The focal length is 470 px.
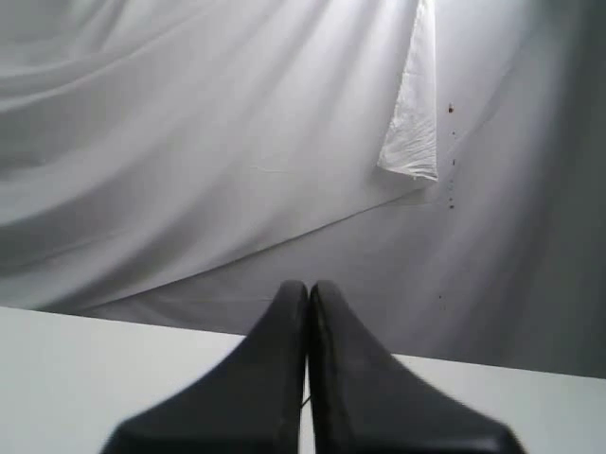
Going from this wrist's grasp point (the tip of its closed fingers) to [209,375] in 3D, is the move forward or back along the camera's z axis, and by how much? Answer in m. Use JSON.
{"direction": "back", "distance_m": 0.050}

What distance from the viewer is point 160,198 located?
1332 mm

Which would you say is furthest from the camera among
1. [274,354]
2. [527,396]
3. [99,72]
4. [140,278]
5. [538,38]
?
[140,278]

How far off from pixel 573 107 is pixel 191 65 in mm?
996

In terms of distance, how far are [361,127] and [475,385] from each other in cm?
71.3

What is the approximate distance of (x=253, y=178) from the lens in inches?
50.80

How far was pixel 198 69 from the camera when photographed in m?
1.25

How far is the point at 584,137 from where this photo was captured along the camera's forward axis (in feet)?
3.99

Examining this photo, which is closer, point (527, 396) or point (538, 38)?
point (527, 396)

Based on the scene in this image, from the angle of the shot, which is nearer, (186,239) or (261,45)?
(261,45)

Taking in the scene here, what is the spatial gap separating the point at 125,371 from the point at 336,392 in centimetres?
72.0

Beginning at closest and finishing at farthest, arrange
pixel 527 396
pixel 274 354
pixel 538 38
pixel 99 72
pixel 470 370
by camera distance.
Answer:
pixel 274 354 → pixel 527 396 → pixel 470 370 → pixel 538 38 → pixel 99 72

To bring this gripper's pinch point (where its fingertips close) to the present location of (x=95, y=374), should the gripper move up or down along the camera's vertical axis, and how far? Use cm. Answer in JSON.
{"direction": "down", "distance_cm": 21.0}

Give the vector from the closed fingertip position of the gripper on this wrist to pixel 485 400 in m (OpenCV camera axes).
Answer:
(0.252, 0.234, 0.533)

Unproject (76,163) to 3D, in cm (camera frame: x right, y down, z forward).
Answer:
(-64.9, -12.9, 134.8)

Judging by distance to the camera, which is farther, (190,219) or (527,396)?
(190,219)

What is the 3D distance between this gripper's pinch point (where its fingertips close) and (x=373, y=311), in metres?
1.29

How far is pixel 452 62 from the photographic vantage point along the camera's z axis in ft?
3.92

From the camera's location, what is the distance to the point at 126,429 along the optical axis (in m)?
0.05

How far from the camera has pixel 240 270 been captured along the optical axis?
4.484 feet

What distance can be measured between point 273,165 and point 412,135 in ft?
1.24

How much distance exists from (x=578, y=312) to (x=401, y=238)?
0.51 metres

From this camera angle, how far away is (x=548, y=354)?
131.6 centimetres

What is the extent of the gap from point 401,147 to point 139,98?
2.368 feet

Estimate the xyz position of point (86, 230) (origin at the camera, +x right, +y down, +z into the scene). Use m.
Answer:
(-0.632, 0.065, 1.377)

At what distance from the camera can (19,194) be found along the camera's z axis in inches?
54.46

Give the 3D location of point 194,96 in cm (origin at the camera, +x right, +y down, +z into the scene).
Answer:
(-29.3, -30.2, 126.8)
